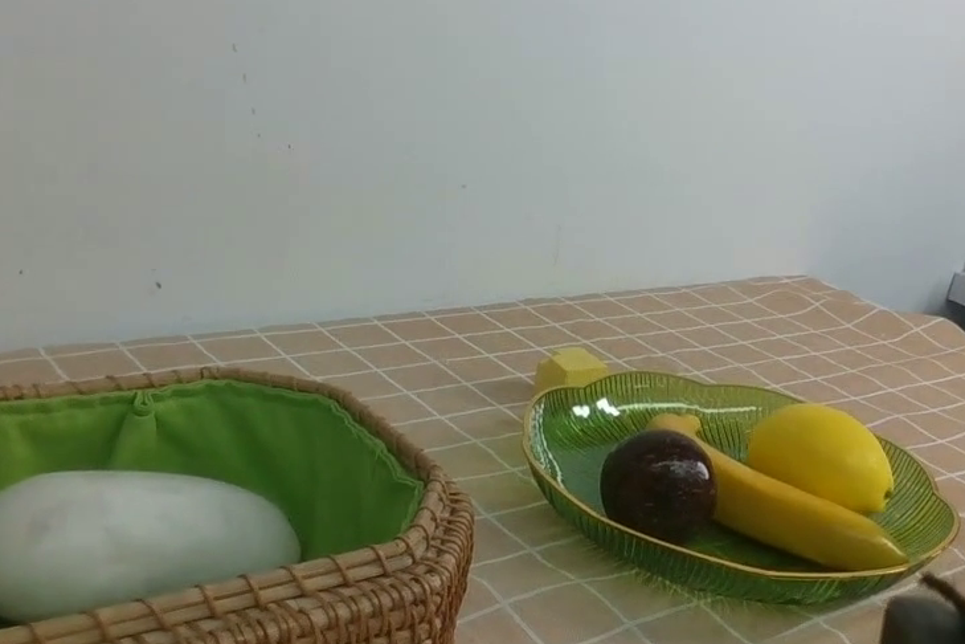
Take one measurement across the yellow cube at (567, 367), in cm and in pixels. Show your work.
Real size ≈ 4.9 cm
Endpoints: (536, 373), (602, 361)
Size in the image = √((602 − 536)² + (373 − 361)²) = 67 px
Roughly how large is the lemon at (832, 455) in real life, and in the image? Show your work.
Real size ≈ 8.9 cm
Endpoints: (757, 424), (893, 480)
Size in the image = √((893 − 757)² + (480 − 424)²) = 147 px
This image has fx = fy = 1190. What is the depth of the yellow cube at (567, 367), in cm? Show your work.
Distance from the camera = focal length × real size ÷ size in the image = 1190 × 4.9 ÷ 67 = 87.0 cm
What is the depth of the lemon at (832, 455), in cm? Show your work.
Distance from the camera = focal length × real size ÷ size in the image = 1190 × 8.9 ÷ 147 = 72.0 cm
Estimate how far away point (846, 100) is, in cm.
125.6
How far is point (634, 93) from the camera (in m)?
1.067
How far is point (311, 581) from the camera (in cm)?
35.5
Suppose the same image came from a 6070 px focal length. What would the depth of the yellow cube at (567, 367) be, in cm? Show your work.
Distance from the camera = focal length × real size ÷ size in the image = 6070 × 4.9 ÷ 67 = 443.9 cm
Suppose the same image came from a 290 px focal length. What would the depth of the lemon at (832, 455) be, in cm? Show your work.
Distance from the camera = focal length × real size ÷ size in the image = 290 × 8.9 ÷ 147 = 17.6 cm
